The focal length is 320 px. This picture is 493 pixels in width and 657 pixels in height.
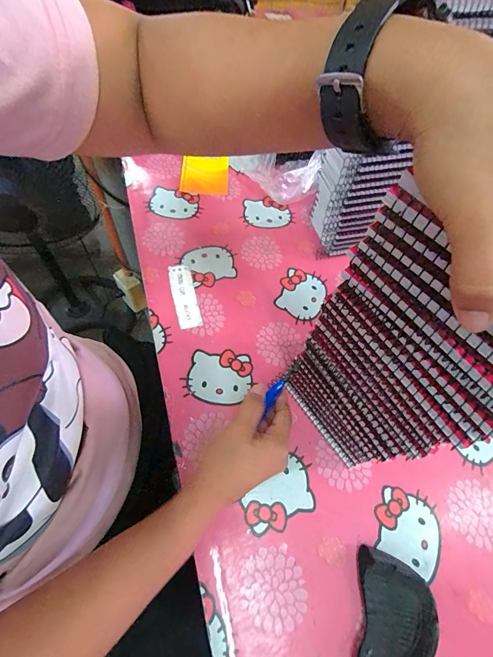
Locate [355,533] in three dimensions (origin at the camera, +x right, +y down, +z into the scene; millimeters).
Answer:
(113, 213, 314)

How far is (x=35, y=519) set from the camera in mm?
254

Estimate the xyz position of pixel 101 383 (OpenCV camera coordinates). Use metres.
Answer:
(-0.160, 0.062, 0.353)

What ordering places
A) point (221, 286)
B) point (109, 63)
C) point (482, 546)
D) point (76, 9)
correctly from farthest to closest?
1. point (221, 286)
2. point (482, 546)
3. point (109, 63)
4. point (76, 9)

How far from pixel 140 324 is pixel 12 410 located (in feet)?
3.708

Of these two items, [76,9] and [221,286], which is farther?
[221,286]

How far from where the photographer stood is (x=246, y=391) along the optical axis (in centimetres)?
39.0

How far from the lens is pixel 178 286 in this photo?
0.466m

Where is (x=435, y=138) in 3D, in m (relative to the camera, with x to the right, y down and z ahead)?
(0.074, -0.074, 0.132)

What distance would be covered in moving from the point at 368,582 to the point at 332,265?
40.0 centimetres

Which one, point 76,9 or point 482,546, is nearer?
point 76,9

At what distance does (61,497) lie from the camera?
0.897ft

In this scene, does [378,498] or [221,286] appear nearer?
[378,498]

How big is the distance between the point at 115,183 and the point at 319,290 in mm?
497

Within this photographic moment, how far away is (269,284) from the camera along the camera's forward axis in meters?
0.479

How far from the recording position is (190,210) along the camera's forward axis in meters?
0.547

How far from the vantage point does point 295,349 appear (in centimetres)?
42.1

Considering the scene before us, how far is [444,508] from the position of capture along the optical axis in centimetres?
33.2

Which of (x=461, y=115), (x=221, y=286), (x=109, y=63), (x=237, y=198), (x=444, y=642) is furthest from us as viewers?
(x=237, y=198)

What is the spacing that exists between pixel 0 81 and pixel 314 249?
407 mm

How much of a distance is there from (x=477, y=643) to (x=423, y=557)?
7.7 centimetres

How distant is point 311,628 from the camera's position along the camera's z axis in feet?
0.894

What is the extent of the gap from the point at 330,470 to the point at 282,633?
0.503 feet
